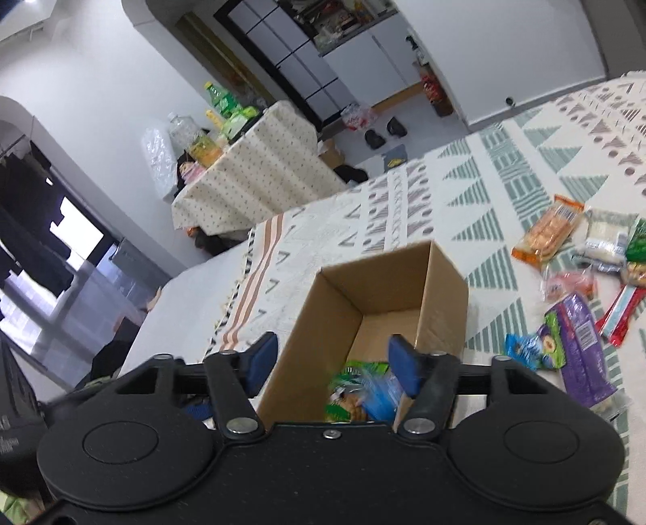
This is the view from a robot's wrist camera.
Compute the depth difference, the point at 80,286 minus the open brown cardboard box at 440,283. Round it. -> That's about 173 cm.
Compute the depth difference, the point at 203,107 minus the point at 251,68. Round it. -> That's about -124 cm.
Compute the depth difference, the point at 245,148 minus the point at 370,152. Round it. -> That's about -112 cm.
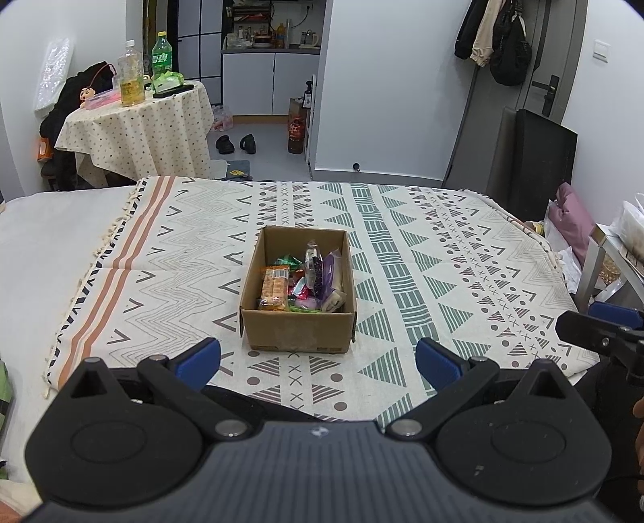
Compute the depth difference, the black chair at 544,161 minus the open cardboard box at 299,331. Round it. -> That's about 38 cm.
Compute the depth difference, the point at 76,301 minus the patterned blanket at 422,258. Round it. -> That's about -19 cm.
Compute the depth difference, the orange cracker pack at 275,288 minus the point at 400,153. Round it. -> That's about -128 cm.
